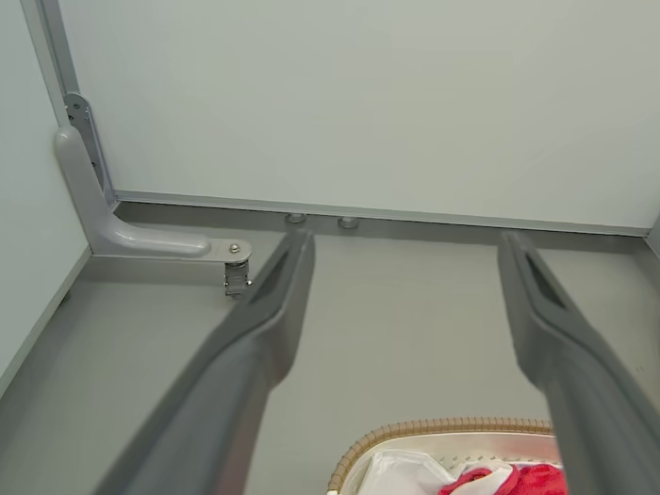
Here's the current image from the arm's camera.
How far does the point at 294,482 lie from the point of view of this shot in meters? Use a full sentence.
Looking through the camera, the point at 294,482 is about 0.525 meters away.
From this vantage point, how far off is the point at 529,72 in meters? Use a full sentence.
In this image, the depth of the point at 529,72 is roughly 0.605 meters.
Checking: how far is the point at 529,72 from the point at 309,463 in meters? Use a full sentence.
Taking depth into account, the point at 529,72 and the point at 309,463 are 0.583 meters apart.
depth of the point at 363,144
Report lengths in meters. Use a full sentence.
The point at 363,144 sits 0.691 meters from the camera.
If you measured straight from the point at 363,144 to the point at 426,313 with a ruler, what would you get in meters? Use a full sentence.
The 3D distance between the point at 363,144 and the point at 426,313 comes to 0.278 meters.
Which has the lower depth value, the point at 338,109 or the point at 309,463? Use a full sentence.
The point at 338,109 and the point at 309,463 differ in depth, and the closer of them is the point at 309,463.
